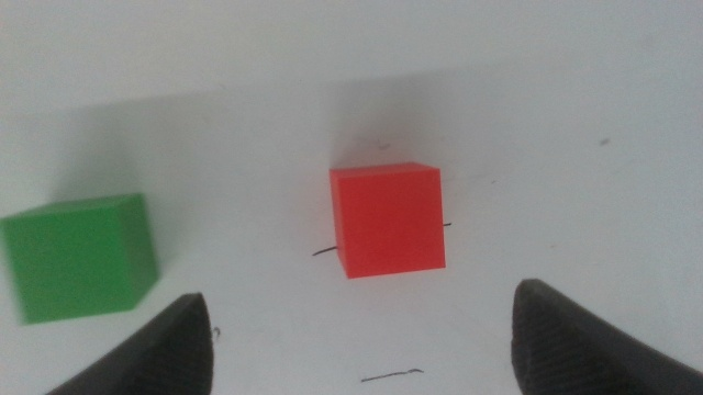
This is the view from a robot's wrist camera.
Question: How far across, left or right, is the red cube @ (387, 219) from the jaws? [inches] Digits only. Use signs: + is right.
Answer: 0.4

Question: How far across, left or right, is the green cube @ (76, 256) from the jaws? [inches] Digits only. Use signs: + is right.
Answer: -4.9

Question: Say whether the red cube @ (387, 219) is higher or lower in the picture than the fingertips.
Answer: higher

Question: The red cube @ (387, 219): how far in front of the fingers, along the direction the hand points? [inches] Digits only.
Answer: 3.5

